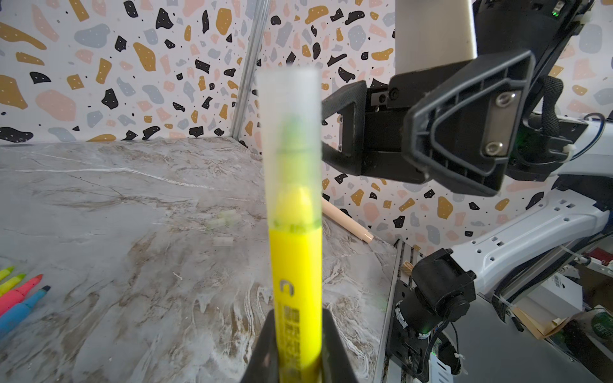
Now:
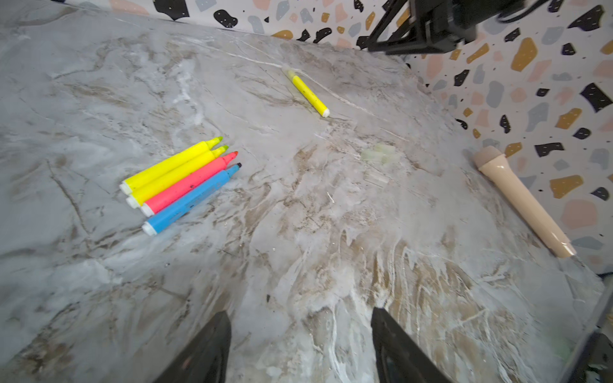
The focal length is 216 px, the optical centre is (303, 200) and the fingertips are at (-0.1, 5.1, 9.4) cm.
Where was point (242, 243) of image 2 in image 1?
[61, 375]
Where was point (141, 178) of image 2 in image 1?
out of view
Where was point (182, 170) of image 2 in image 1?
out of view
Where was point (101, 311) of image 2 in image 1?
out of view
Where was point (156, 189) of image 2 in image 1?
out of view
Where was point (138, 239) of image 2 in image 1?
out of view
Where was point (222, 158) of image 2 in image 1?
[14, 290]
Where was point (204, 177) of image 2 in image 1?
out of view
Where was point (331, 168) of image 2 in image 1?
[175, 248]
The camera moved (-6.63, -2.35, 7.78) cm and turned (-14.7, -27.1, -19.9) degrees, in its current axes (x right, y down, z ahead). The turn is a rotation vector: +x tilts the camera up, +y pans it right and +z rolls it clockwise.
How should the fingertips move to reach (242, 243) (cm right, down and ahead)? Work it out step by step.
Same point in image 1: (61, 375)
Lens distortion: small
Without the rotation = (61, 375) rotated by (14.7, 27.1, 19.9) degrees = (211, 220)
Parallax in x = 211 - 242 = -31 px
Pixels from centre = 211 - 303 = -92 px
Depth = (focal length × move right - pixels from centre × move ahead) / parallax = (216 × (-6.63) - (-92) × 7.78) / (-31) = (-1432.08 - (-715.76)) / (-31) = -716.32 / (-31) = 23.1 cm
Right of the camera ≈ -6.4 cm
Down from the camera ≈ 4.2 cm
Offset = (right, down, depth) - fingertips = (-6.4, 4.2, 23.1) - (-0.1, 5.1, 9.4) = (-6.3, -0.9, 13.7) cm
Between the fingers? no
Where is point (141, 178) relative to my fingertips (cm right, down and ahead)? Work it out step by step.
Same point in image 1: out of view, so can't triangulate
Depth by eye ≈ 22.0 cm
Right of the camera = (x - centre x) × depth / focal length = (141 - 303) × 22.0 / 216 = -16.5 cm
Down from the camera = (y - centre y) × depth / focal length = (178 - 200) × 22.0 / 216 = -2.2 cm
Offset = (right, down, depth) - fingertips = (-16.5, -2.2, 22.0) - (-0.1, 5.1, 9.4) = (-16.4, -7.3, 12.6) cm
Between the fingers? no
